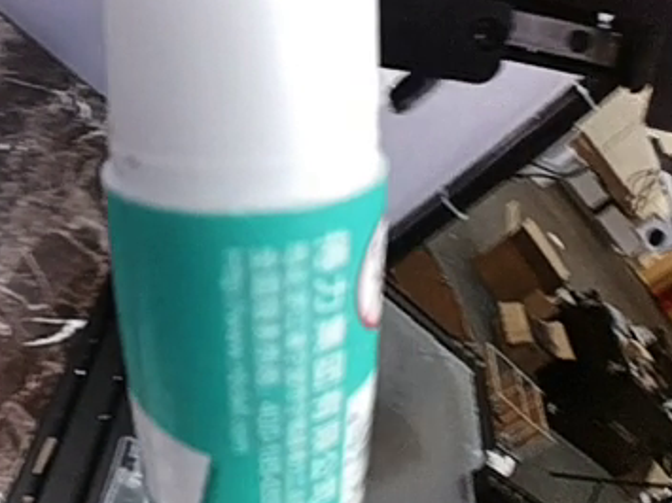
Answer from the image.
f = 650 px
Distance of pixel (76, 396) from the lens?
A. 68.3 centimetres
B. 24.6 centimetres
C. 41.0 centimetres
C. 41.0 centimetres
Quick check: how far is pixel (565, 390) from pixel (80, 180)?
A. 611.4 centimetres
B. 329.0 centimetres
B. 329.0 centimetres
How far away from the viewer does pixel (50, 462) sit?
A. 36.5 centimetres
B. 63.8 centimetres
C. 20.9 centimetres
A. 36.5 centimetres
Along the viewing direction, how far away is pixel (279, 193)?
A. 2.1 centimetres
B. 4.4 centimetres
B. 4.4 centimetres
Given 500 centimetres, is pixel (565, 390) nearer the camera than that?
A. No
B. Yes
B. Yes
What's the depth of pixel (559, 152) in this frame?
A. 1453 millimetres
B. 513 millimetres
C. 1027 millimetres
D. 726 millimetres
D. 726 millimetres
